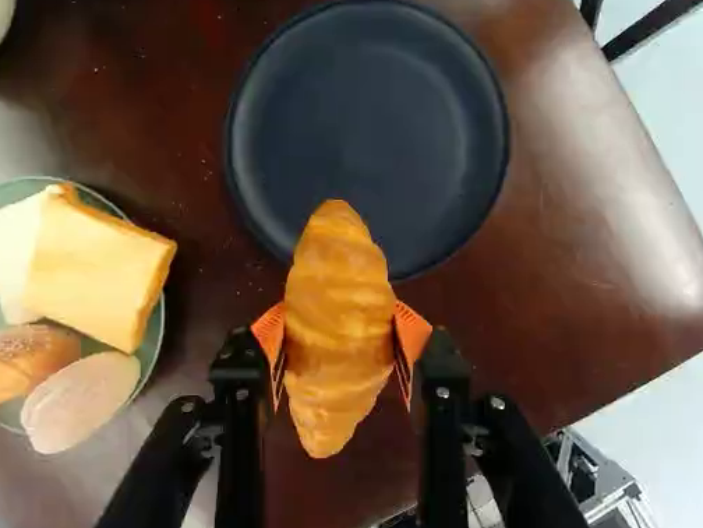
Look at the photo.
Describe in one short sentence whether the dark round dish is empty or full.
The dark round dish is empty.
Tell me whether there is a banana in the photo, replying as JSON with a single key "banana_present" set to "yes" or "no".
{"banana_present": "no"}
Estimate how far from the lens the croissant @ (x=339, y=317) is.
0.161 m.
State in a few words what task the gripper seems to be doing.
Moving a croissant to or from a plate
